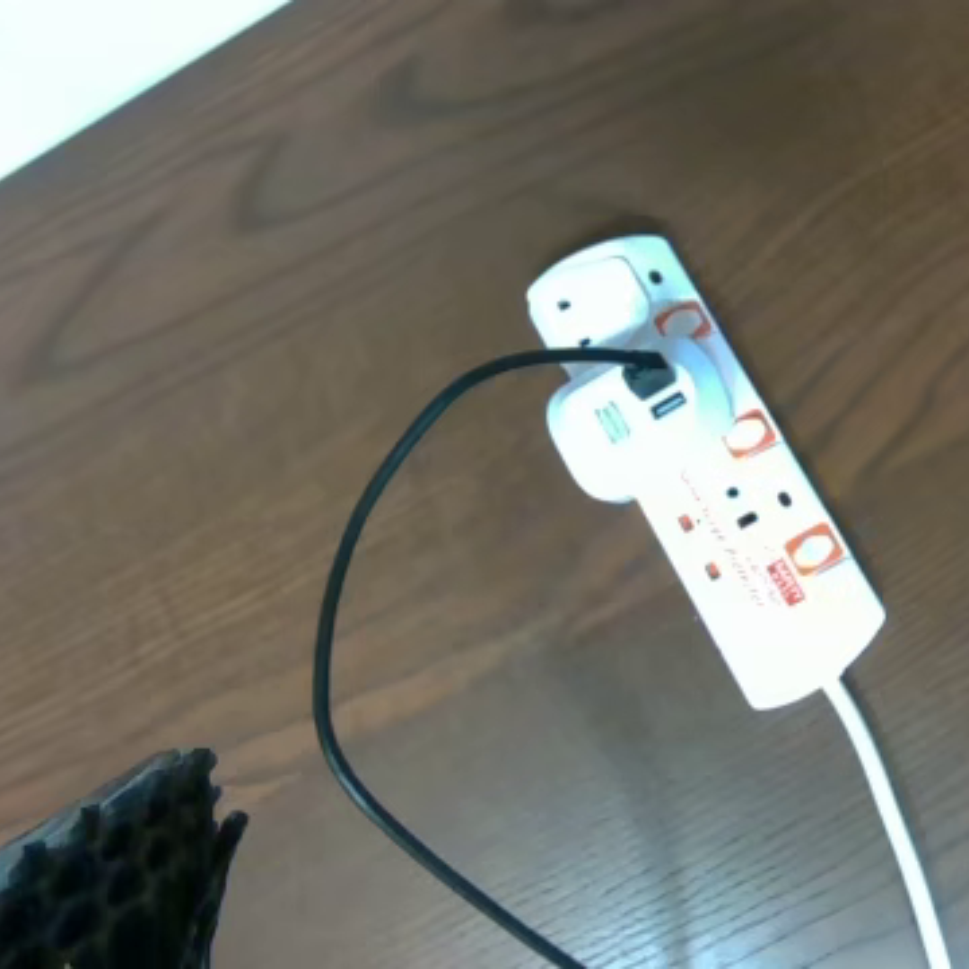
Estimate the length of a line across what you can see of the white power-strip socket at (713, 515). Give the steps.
Physical size: about 20.7 cm
Edges: (563, 259), (817, 691)
Size in pixels = sqrt((817 - 563)^2 + (691 - 259)^2) = 501 px
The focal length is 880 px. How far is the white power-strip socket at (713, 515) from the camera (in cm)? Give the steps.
Distance = focal length * physical size / size in pixels = 880 * 20.7 / 501 = 36.4 cm
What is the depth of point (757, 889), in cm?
36.3
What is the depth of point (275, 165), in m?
0.44
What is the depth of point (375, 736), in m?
0.40
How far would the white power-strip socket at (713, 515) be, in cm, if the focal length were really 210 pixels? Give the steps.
Distance = focal length * physical size / size in pixels = 210 * 20.7 / 501 = 8.7 cm
